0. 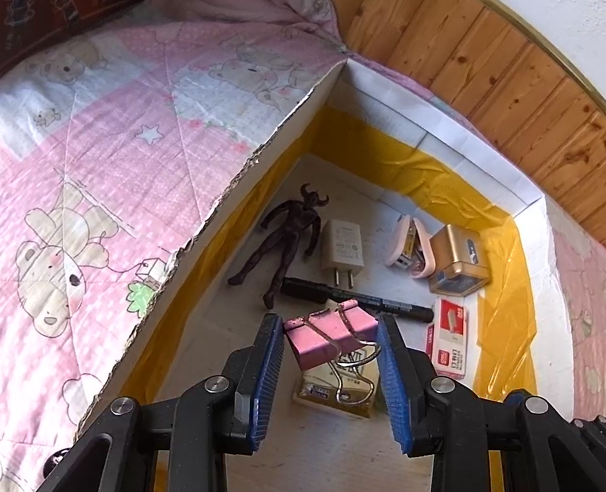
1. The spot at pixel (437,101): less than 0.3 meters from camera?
Nope
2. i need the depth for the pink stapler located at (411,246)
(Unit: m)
Close to 0.28 meters.
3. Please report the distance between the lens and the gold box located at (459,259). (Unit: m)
The gold box located at (459,259) sits about 0.26 meters away.
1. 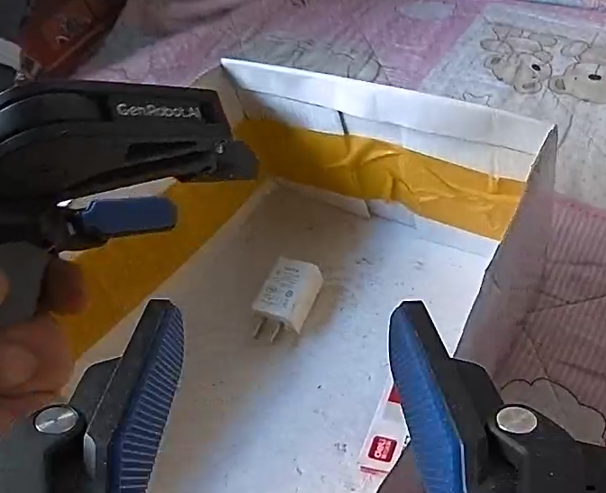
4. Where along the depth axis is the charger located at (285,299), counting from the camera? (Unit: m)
Its depth is about 0.34 meters.
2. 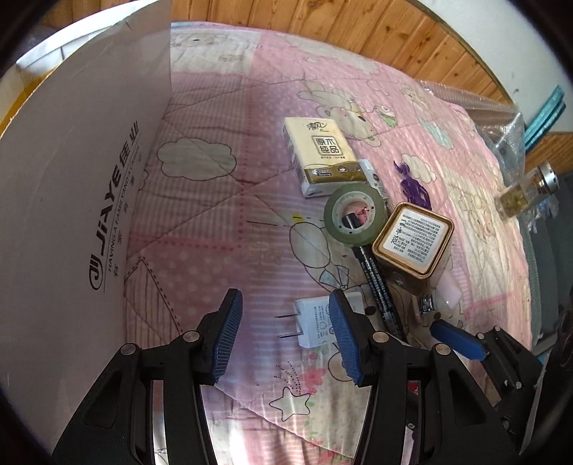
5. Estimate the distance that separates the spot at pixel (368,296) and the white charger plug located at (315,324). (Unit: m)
Somewhere around 0.06 meters.
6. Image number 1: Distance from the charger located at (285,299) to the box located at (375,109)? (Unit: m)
Just about 0.13 meters.
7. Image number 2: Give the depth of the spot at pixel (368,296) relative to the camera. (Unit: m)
The camera is 0.16 meters from the spot at pixel (368,296).
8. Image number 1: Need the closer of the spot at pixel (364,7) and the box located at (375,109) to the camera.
The box located at (375,109) sits closer.
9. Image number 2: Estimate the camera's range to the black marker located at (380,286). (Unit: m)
0.15 meters, roughly.
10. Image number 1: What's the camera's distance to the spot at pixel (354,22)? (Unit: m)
0.56 meters, roughly.
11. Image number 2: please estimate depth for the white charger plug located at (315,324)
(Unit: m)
I'd say 0.12 meters.
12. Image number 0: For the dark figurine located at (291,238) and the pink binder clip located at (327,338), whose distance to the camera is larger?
The dark figurine, I'd say.
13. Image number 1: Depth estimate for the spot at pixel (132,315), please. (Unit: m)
About 0.36 meters from the camera.
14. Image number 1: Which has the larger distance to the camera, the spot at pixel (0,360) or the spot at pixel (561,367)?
Looks like the spot at pixel (561,367).
